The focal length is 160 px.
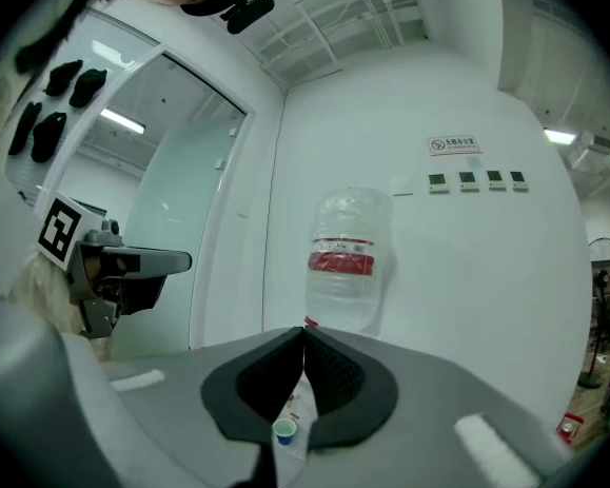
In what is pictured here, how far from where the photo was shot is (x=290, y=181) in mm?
1060

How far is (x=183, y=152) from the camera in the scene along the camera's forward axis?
110.8 cm

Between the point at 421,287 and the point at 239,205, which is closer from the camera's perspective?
the point at 421,287

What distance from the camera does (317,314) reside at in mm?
486

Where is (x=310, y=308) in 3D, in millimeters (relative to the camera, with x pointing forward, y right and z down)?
(514, 18, 217)

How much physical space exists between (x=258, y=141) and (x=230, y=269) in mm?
1126

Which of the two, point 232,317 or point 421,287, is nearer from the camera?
point 421,287

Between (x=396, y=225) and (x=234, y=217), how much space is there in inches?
40.68

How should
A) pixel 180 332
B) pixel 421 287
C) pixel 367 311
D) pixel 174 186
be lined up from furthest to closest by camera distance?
pixel 174 186 → pixel 180 332 → pixel 421 287 → pixel 367 311

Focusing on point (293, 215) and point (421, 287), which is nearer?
point (421, 287)

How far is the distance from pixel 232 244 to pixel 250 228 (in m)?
0.180

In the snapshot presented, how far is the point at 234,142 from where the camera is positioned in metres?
1.107

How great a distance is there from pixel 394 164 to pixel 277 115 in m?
1.443

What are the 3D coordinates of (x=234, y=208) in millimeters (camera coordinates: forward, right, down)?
(1101, -519, -265)

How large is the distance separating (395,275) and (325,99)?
5.049ft

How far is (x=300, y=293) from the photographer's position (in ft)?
2.633

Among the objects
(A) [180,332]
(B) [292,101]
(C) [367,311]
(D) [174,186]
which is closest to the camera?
(C) [367,311]

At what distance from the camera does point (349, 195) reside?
0.495m

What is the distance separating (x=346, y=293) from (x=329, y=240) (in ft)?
0.551

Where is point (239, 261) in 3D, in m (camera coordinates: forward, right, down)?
(1.117, -0.481, 0.132)

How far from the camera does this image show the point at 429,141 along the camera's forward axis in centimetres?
62.3

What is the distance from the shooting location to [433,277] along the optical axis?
51.5 cm

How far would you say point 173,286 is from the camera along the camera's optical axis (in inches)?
34.59
